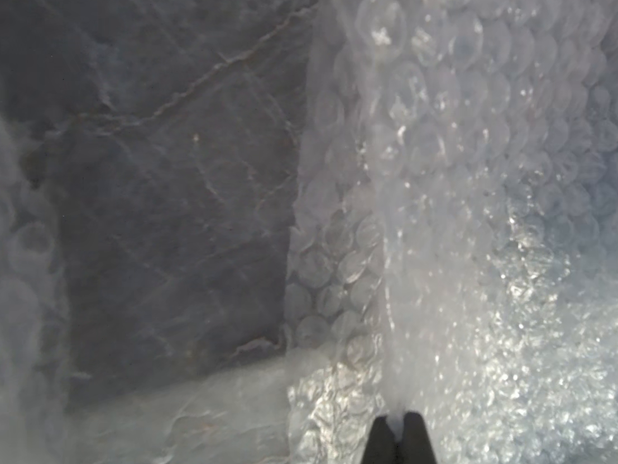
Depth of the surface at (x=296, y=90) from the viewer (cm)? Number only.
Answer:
9.7
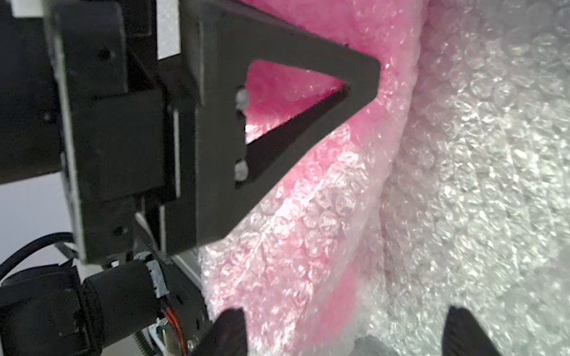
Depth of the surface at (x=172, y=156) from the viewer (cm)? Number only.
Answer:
11.2
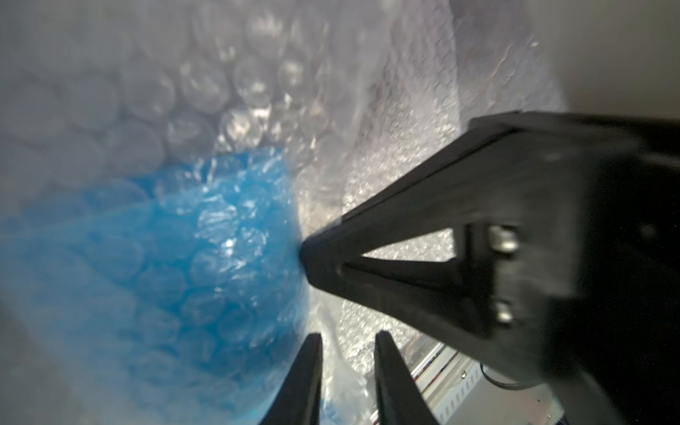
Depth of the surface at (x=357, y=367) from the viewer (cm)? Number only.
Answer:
21.0
